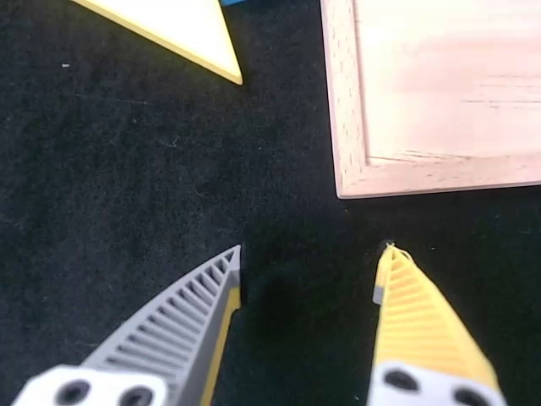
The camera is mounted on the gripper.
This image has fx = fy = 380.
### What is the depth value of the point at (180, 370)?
79 mm

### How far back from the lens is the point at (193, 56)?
140 mm

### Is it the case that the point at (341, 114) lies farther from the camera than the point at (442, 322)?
Yep

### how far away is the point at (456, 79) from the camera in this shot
140 mm

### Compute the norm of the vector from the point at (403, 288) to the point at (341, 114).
64 mm

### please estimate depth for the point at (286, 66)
143 mm

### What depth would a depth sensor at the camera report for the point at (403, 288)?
105 mm

